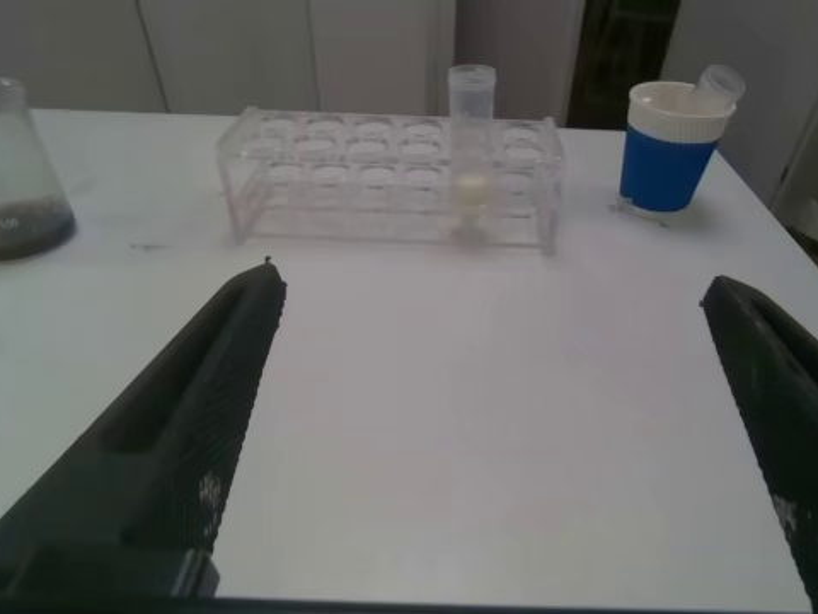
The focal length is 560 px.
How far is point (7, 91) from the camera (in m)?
0.370
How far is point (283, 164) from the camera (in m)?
0.384
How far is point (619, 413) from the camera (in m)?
0.299
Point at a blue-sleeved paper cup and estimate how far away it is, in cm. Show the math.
Location: (673, 133)
Edge pixels: (632, 205), (690, 84)
Apparent size = sqrt((690 - 632)^2 + (205 - 84)^2) = 134 px
Real size: about 10.4 cm
Depth = focal length * real size / apparent size = 560 * 10.4 / 134 = 43.5 cm
